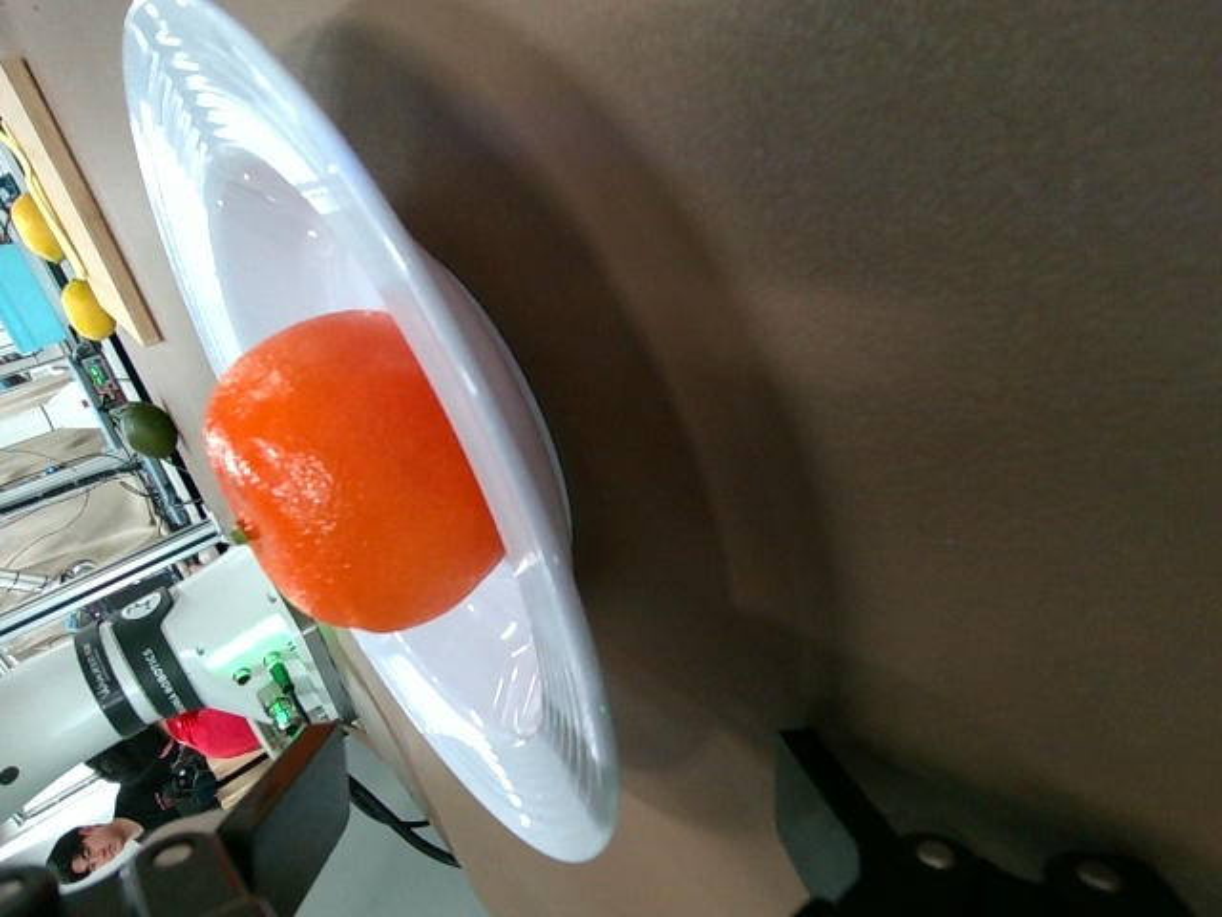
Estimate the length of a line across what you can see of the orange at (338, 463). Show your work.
Physical size ≈ 6.8 cm
Edge pixels: (275, 335), (418, 622)
Size in the image = √((418 - 275)² + (622 - 335)²) = 321 px
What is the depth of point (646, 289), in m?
0.120
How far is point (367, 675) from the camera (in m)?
0.601
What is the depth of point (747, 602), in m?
0.135
